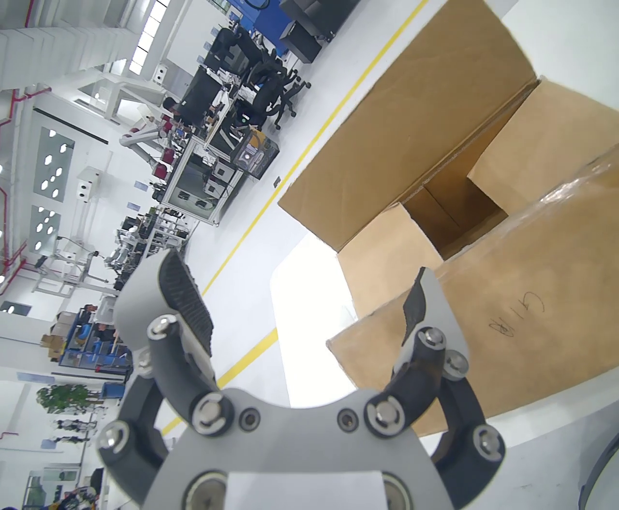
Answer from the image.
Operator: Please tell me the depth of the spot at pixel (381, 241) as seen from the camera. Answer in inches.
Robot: 11.9 in
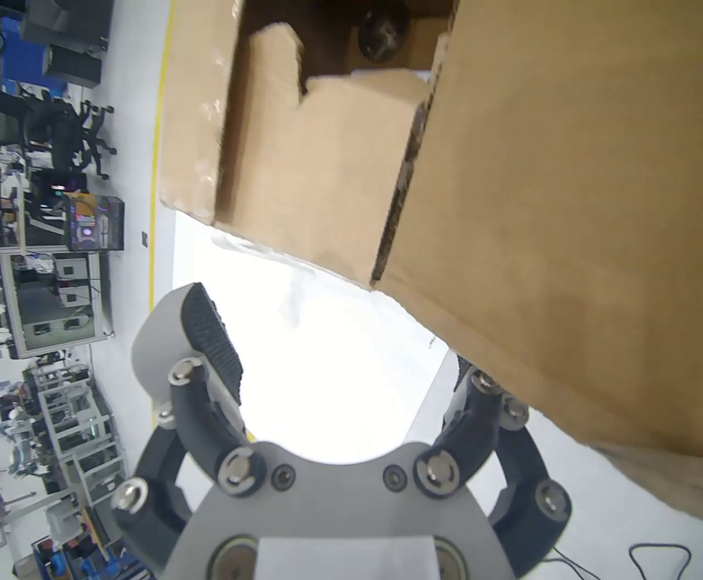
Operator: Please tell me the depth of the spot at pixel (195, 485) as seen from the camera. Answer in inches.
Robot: 89.6 in
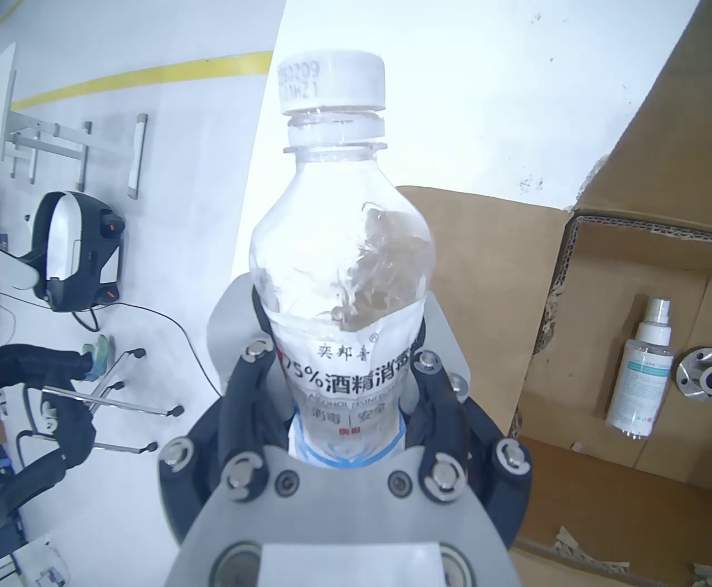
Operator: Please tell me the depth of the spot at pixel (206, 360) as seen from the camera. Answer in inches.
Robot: 54.4 in
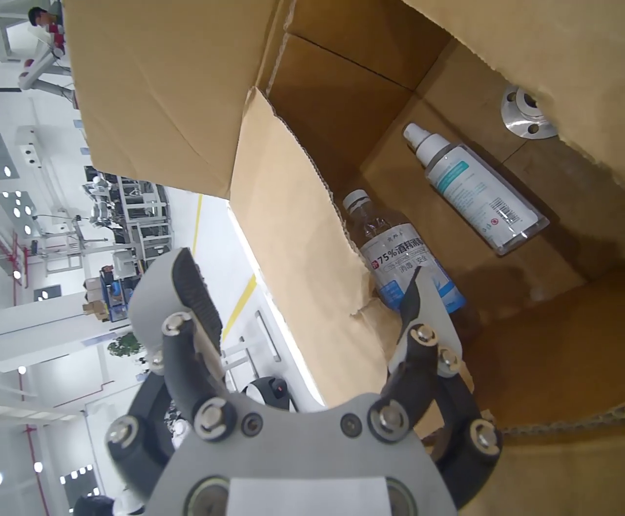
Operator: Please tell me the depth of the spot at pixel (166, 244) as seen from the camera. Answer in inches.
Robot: 198.7 in
